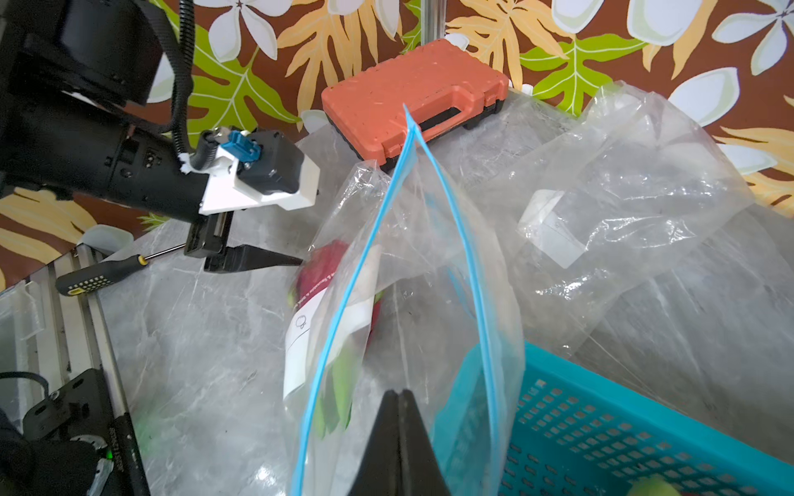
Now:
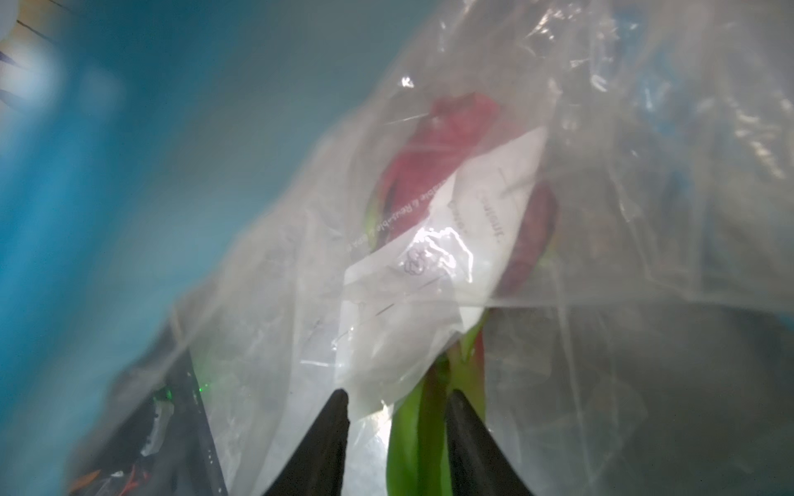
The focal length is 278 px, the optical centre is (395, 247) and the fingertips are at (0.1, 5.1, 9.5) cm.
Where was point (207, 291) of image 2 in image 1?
[156, 360]
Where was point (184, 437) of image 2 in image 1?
[119, 489]
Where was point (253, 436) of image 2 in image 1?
[190, 474]
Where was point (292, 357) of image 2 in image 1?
[228, 404]
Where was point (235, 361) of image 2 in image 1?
[178, 417]
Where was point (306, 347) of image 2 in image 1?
[240, 394]
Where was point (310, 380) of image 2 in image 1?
[243, 418]
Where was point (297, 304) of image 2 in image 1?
[236, 363]
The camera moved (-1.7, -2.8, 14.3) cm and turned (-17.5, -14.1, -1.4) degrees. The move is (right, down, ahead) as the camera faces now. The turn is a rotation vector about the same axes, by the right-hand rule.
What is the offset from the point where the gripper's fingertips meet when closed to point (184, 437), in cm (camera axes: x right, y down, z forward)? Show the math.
Same point in image 1: (119, 489)
Lens distortion: small
Corrected for the turn = (119, 489) rotated by (17.5, 14.1, 1.4) degrees = (256, 340)
Disparity in y = 340 − 437 = -97 px
Pixels from centre = 340 − 247 = 93 px
Depth = (focal length × move down − pixels from centre × move ahead) / disparity = (278 × (-2.8) − 93 × 14.3) / (-97) = (-778.4 − 1329.9) / (-97) = -2108.3 / (-97) = 21.7 cm
Right of the camera ≈ -16.5 cm
Down from the camera ≈ 13.8 cm
Offset = (right, down, depth) − fingertips = (-16.5, 13.8, 21.7) − (0.1, 5.1, 9.5) = (-16.6, 8.7, 12.2) cm
Between the fingers? no
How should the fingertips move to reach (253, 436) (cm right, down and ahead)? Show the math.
Same point in image 1: (190, 474)
Lens distortion: small
Corrected for the turn = (190, 474) rotated by (17.5, 14.1, 1.4) degrees = (300, 338)
Disparity in y = 338 − 436 = -98 px
Pixels from centre = 338 − 247 = 91 px
Depth = (focal length × move down − pixels from centre × move ahead) / disparity = (278 × (-2.8) − 91 × 14.3) / (-98) = (-778.4 − 1301.3) / (-98) = -2079.7 / (-98) = 21.2 cm
Right of the camera ≈ -10.8 cm
Down from the camera ≈ 13.5 cm
Offset = (right, down, depth) − fingertips = (-10.8, 13.5, 21.2) − (0.1, 5.1, 9.5) = (-10.9, 8.4, 11.7) cm
Between the fingers? no
